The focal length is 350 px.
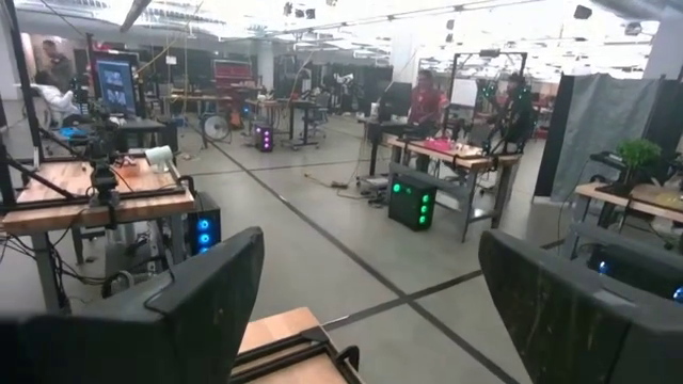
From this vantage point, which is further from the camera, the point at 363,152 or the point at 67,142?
the point at 363,152

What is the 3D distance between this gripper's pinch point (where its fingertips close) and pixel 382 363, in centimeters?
207.6

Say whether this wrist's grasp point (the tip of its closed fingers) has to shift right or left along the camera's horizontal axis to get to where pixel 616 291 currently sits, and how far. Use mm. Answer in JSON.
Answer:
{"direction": "right", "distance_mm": 43}

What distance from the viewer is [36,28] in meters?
4.151

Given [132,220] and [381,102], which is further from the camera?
[381,102]

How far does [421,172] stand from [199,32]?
395.5cm

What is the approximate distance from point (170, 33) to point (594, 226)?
562.7cm

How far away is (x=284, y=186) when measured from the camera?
4.669 m

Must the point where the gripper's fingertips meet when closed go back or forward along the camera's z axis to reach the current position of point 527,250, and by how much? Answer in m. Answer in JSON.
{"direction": "back", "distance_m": 0.023}

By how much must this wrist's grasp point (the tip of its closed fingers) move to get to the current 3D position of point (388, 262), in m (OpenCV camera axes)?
(0.410, 0.617, 2.873)

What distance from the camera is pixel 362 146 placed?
18.680ft

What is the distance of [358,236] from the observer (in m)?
3.413

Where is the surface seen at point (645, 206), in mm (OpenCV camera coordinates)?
(1967, 110, 2198)

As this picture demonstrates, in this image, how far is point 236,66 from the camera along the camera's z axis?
5.550 metres

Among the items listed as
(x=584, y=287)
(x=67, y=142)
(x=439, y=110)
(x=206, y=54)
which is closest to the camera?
(x=584, y=287)

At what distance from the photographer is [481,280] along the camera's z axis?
2790 millimetres

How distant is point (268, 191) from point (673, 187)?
391.4cm

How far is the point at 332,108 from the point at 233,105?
1680 mm

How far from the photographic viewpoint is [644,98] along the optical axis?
3.671 metres

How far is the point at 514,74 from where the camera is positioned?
353.8cm

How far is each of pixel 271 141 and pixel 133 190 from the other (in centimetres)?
425.2

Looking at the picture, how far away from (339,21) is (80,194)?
187.51 inches

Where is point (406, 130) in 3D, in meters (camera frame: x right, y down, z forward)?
(0.793, -0.711, 4.158)

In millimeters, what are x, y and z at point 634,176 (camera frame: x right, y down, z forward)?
(2048, -90, 2372)

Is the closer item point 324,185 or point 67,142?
point 67,142

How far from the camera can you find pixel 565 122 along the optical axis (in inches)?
166.64

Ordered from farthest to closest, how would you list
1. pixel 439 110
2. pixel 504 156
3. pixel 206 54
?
pixel 206 54 > pixel 439 110 > pixel 504 156
